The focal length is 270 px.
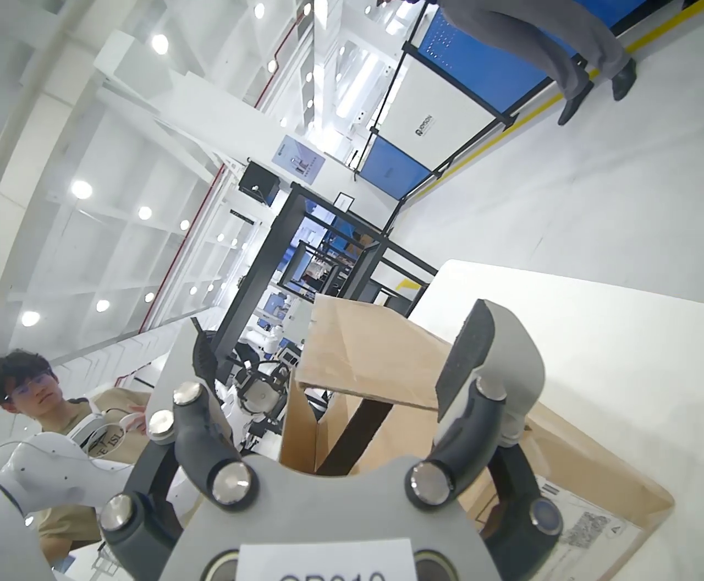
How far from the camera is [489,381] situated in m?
0.072

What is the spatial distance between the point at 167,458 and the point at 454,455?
0.075m

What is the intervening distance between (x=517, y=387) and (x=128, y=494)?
0.105 meters

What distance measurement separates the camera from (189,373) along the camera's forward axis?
0.279 feet

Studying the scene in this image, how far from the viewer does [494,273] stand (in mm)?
470

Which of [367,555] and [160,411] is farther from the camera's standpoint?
[160,411]

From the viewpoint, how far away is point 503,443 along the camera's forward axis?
0.242 feet

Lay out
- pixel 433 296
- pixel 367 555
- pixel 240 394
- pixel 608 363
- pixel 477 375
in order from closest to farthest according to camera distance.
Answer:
pixel 367 555 < pixel 477 375 < pixel 608 363 < pixel 240 394 < pixel 433 296

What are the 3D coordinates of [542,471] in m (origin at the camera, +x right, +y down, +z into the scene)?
(0.101, 0.090, 0.127)

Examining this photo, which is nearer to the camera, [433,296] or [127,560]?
[127,560]

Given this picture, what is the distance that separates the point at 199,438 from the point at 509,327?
3.62 inches

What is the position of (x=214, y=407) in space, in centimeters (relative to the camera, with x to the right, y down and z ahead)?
(-3.7, 3.3, 7.6)

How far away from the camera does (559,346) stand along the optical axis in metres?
0.294

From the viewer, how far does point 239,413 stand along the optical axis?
22.10 inches

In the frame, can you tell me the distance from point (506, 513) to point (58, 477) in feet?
2.247

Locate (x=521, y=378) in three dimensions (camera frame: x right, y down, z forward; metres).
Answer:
(0.051, 0.025, 0.074)

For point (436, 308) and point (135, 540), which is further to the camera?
point (436, 308)

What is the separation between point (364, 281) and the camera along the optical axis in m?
0.891

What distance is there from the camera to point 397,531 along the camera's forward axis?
5.0 centimetres

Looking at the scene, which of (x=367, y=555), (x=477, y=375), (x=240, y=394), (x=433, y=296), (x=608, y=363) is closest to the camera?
(x=367, y=555)

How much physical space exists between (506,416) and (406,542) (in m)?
0.046

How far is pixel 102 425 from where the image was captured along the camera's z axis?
0.730 metres

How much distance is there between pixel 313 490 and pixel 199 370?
0.180ft
